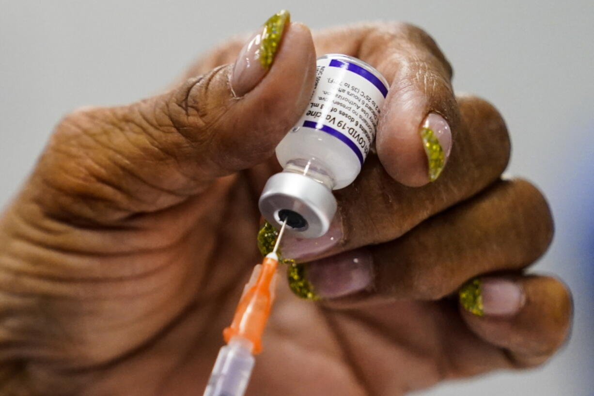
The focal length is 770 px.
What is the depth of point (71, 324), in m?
0.174
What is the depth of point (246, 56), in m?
0.137
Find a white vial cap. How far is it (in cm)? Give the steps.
Location: (297, 204)
Edges: (263, 189), (331, 219)
Span in pixels = √((331 − 263)² + (219 − 189)²) = 74 px
True span ≈ 1.3 cm
Distance from the camera = focal length × true span / span in pixels = 770 × 1.3 / 74 = 13.5 cm
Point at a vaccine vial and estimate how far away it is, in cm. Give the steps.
Location: (325, 146)
Edges: (287, 232), (362, 62)
Span in pixels = √((362 − 287)² + (232 − 62)²) = 186 px
True span ≈ 3.3 cm
Distance from the camera = focal length × true span / span in pixels = 770 × 3.3 / 186 = 13.7 cm
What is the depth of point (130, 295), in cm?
18.1
